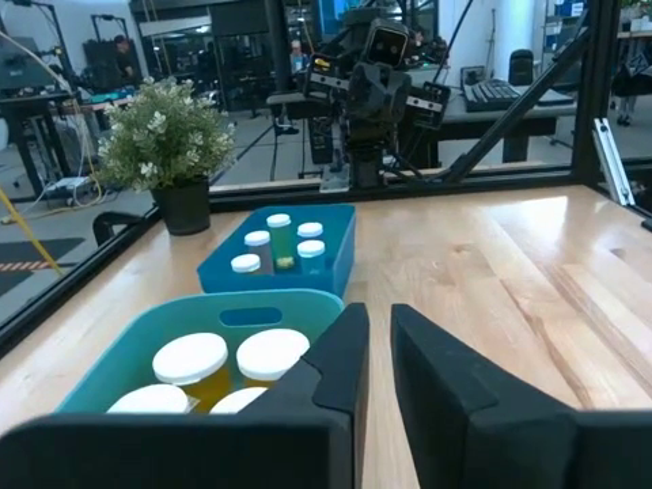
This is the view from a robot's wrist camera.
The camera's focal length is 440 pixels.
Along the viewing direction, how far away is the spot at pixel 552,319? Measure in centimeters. About 38.1 cm.
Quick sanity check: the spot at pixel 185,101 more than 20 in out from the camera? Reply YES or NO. YES
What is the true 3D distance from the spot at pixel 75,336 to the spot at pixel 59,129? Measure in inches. Roughly 157.5 in.
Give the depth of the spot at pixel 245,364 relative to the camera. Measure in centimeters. Around 26.0 cm.
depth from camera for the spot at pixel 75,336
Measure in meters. Approximately 0.444 m.
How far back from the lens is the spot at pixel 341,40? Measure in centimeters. About 59.5 cm.
